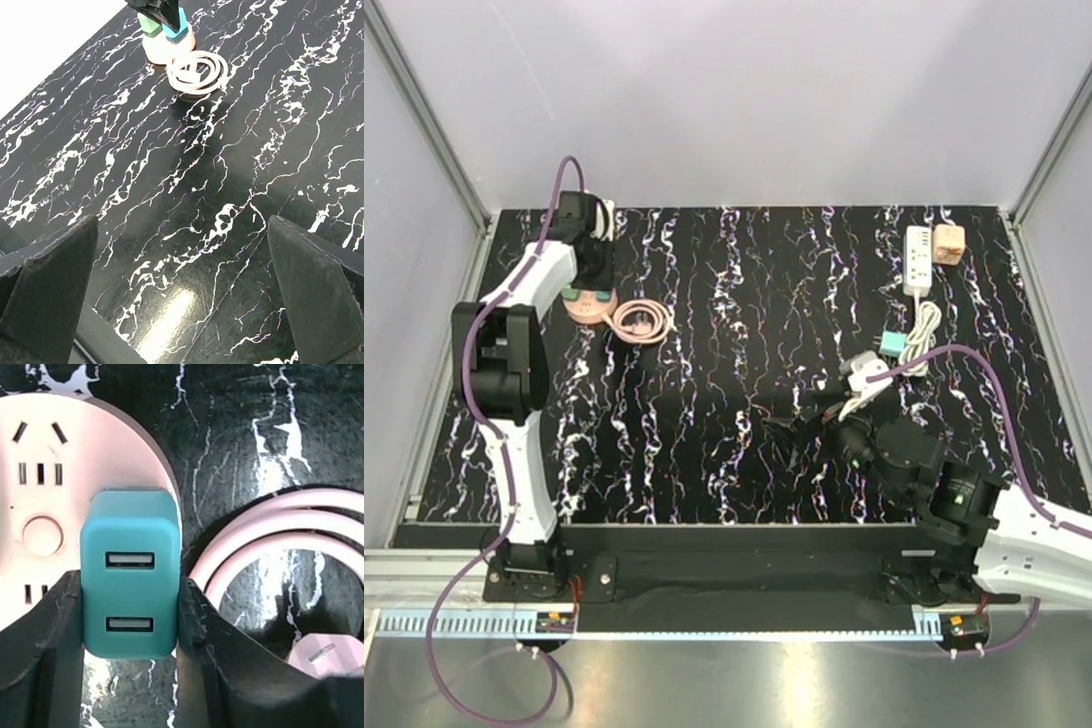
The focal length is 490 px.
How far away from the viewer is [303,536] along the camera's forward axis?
201mm

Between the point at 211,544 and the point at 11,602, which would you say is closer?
the point at 11,602

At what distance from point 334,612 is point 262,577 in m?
0.036

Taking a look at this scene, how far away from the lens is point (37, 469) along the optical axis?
15.7cm

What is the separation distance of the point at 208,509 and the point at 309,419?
0.052 metres

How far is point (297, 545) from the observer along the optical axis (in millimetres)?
201

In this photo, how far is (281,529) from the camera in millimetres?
197

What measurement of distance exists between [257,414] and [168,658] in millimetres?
112

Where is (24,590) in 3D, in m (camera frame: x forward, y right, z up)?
(0.170, -0.056, -0.016)

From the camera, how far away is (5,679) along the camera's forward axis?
68 millimetres

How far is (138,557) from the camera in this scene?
0.123 metres

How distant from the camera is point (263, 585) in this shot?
0.211 meters

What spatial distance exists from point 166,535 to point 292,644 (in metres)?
0.119

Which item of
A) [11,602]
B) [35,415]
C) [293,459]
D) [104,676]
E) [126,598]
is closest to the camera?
[126,598]

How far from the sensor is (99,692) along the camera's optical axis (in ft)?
0.739

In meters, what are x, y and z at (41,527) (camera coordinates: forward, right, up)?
(0.162, -0.048, 0.006)

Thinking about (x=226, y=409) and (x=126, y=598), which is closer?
(x=126, y=598)

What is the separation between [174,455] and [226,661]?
123 millimetres

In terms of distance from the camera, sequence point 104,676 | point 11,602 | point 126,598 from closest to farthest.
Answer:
point 126,598, point 11,602, point 104,676

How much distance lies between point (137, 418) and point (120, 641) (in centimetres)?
9.6

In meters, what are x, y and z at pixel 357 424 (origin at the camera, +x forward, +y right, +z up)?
(0.192, 0.068, 0.047)

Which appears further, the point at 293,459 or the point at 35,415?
the point at 293,459

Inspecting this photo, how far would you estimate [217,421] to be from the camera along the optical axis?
7.46 inches
